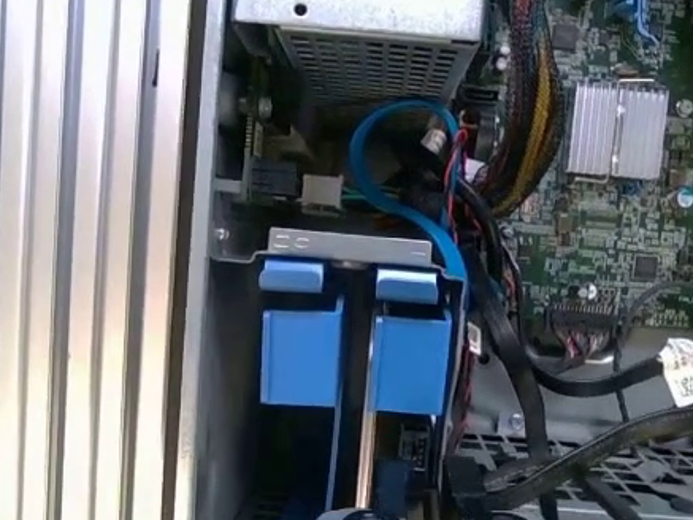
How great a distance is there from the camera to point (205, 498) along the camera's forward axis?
0.19 m

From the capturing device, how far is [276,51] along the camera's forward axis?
0.590 feet

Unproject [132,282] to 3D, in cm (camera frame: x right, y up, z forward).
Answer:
(-11.1, -1.2, 33.1)

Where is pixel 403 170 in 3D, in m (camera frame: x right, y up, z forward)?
(0.023, 0.035, 0.248)

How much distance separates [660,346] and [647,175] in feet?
0.29

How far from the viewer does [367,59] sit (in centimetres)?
17.9

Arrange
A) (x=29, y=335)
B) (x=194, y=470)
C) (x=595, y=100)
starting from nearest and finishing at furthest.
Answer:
1. (x=194, y=470)
2. (x=595, y=100)
3. (x=29, y=335)

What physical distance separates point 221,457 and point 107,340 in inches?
5.98

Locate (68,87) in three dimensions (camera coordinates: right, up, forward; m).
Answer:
(-0.141, 0.087, 0.328)

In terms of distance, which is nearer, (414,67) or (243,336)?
(414,67)

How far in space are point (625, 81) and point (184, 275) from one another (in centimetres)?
23.5

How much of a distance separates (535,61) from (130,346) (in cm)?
24.2

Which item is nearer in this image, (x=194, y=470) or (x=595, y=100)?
(x=194, y=470)

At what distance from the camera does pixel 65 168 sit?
0.33 metres

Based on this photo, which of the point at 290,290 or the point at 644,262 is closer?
the point at 290,290

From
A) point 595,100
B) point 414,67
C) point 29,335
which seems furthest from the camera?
point 29,335

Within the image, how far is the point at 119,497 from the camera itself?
337mm

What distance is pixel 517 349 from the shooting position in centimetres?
20.2

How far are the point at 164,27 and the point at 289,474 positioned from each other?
0.23 meters

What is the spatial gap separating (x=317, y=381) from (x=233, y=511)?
9.6cm

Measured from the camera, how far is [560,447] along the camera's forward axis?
11.51 inches

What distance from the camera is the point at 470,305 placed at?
8.58 inches

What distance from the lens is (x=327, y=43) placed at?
0.17 metres
